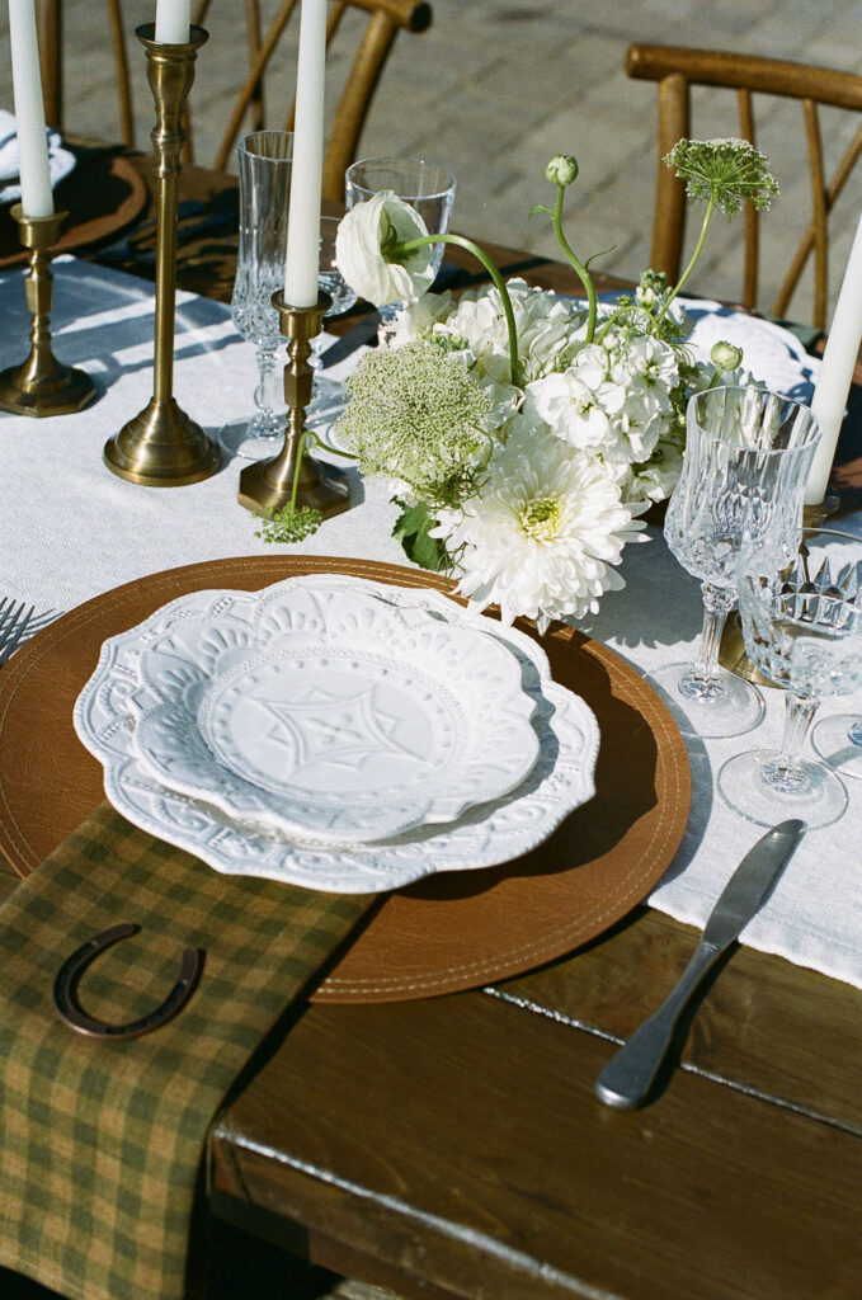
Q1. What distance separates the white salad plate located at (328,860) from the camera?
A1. 978 mm

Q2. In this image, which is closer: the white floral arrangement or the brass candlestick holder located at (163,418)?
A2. the white floral arrangement

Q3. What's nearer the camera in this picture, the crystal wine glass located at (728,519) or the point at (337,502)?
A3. the crystal wine glass located at (728,519)

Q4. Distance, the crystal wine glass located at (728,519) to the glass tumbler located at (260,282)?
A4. 392 mm

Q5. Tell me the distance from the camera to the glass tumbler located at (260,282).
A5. 1355 mm

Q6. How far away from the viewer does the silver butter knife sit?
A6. 1000 mm

